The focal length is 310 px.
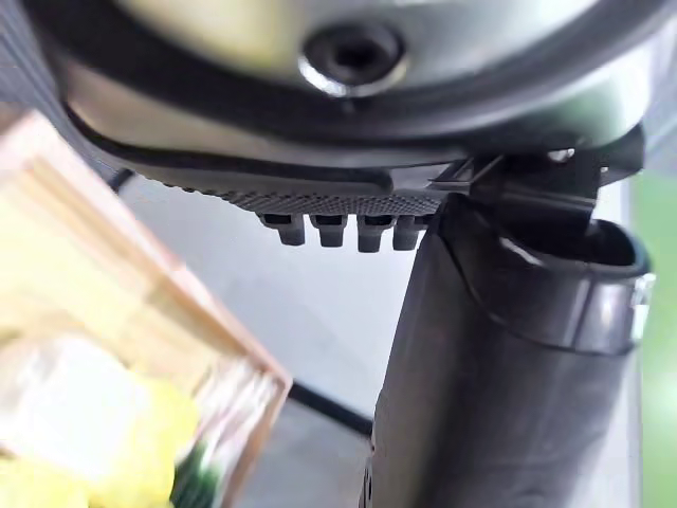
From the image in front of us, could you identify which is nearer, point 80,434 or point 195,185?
point 195,185

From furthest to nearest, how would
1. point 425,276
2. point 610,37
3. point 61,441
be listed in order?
point 61,441
point 425,276
point 610,37

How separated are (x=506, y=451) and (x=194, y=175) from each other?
75mm

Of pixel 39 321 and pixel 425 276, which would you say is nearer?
pixel 425 276

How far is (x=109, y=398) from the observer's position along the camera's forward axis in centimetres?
22.5

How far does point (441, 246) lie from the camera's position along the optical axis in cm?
6.1

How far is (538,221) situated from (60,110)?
0.774 feet

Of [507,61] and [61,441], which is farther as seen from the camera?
[61,441]

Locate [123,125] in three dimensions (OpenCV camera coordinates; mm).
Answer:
(-37, -24, 51)

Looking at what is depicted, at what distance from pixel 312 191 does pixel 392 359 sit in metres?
0.045

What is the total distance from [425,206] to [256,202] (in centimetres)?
4.1

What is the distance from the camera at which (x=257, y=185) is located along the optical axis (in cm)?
6.5

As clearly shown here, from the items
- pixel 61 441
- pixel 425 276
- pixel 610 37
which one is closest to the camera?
pixel 610 37

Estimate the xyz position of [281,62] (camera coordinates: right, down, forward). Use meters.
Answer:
(-0.010, -0.028, 0.043)

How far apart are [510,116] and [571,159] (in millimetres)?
19

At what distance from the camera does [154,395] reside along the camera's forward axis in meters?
0.264

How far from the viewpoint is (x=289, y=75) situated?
0.145 ft

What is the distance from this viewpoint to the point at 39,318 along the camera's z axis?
199mm

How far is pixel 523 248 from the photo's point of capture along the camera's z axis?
49mm

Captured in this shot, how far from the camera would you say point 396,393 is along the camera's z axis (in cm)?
7.3

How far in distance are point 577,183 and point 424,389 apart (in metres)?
0.046

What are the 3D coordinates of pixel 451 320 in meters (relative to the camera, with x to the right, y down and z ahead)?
(0.018, 0.009, 0.057)

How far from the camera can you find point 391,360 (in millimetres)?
79
